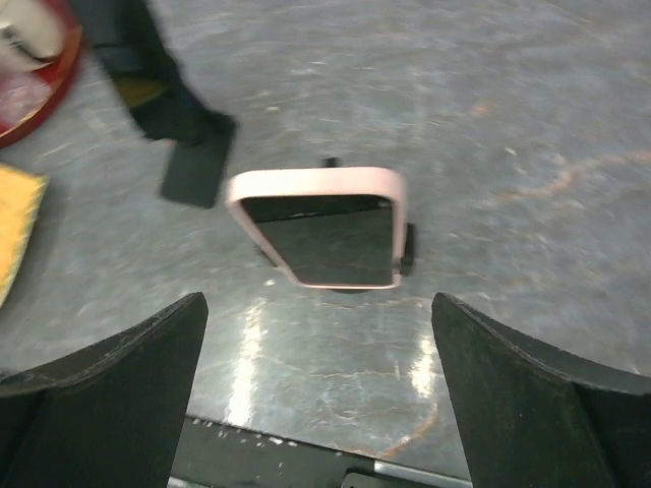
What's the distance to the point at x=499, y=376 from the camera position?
Around 9.2 centimetres.
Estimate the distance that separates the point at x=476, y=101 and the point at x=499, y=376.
My estimate is 40.1 centimetres.
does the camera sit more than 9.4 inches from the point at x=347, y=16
yes
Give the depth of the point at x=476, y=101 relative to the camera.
Around 42.5 centimetres.
